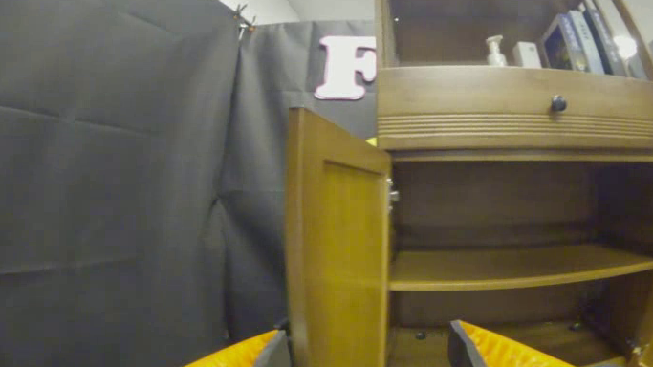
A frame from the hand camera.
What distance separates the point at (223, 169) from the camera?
105.0 centimeters
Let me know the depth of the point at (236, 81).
112.1 centimeters
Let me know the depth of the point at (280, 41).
114.3 centimeters
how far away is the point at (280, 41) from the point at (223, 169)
64.1 centimeters
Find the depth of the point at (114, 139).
69.6 centimeters
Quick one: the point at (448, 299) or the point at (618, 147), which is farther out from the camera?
The point at (448, 299)
